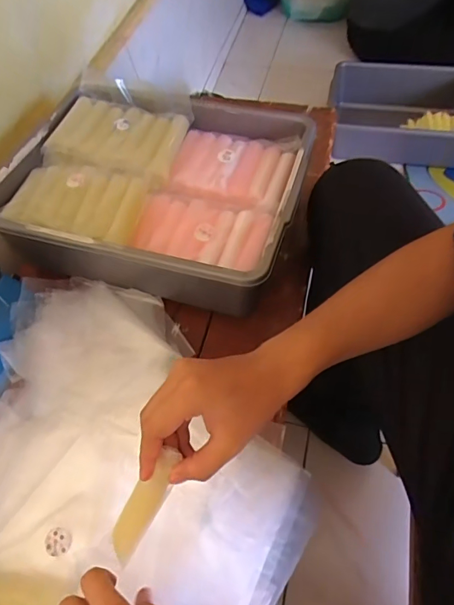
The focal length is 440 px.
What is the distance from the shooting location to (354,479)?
74.8 cm

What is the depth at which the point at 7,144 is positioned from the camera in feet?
2.517

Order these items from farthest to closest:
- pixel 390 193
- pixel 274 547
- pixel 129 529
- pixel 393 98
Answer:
1. pixel 393 98
2. pixel 390 193
3. pixel 274 547
4. pixel 129 529

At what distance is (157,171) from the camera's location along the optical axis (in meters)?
0.613

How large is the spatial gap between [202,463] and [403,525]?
553 mm

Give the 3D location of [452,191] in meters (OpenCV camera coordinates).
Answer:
(0.565, -0.279, 1.104)

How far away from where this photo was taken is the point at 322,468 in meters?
0.758

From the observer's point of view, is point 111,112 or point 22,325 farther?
point 111,112

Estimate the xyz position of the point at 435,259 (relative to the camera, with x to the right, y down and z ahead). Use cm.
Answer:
(19.1, -4.0, 40.3)

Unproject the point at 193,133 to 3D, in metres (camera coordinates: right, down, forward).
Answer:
(-0.051, -0.256, 0.668)

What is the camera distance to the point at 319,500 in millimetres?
749

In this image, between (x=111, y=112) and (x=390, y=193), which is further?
(x=111, y=112)

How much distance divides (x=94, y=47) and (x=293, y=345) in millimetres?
856

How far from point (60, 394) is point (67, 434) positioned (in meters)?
0.052

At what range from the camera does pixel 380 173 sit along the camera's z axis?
0.544m

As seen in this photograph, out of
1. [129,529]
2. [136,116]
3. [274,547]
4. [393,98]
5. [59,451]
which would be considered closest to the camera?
[129,529]

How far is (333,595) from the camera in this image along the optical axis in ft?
2.217

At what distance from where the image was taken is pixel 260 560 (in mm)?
426

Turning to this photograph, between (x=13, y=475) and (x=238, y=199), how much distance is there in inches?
16.53

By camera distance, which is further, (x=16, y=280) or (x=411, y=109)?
(x=411, y=109)

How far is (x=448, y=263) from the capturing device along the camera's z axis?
0.400 m

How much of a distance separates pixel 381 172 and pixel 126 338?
1.245ft

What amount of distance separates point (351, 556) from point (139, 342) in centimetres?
49.6
